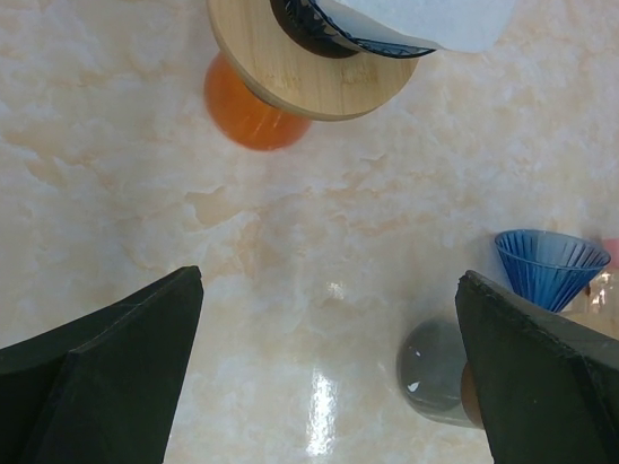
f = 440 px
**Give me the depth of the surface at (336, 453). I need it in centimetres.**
~35.6 centimetres.

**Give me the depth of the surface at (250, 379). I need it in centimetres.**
~33.8 centimetres.

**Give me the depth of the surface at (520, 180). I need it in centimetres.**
~44.6 centimetres.

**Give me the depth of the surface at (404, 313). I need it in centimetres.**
~38.8 centimetres.

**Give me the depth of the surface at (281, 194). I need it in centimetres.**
~35.9 centimetres.

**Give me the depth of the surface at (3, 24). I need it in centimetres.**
~30.2 centimetres.

